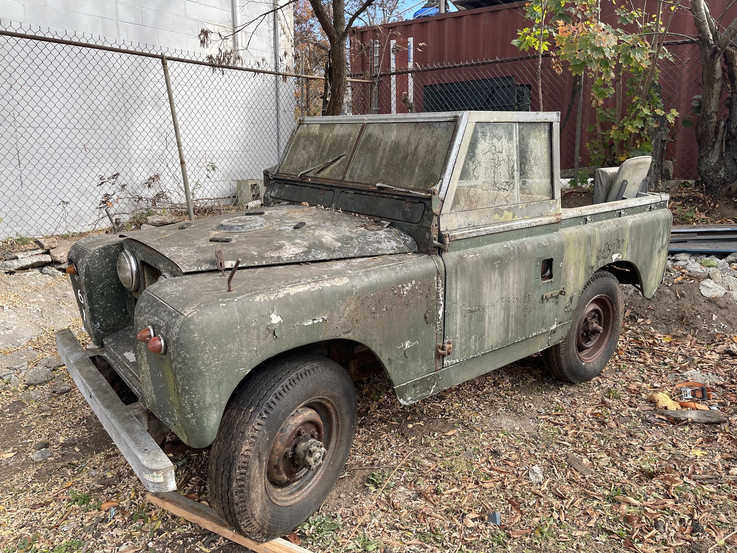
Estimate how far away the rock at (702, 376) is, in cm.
432.0
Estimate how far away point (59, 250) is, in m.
6.20
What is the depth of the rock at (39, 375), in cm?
424.6
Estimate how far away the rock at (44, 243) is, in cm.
625.8
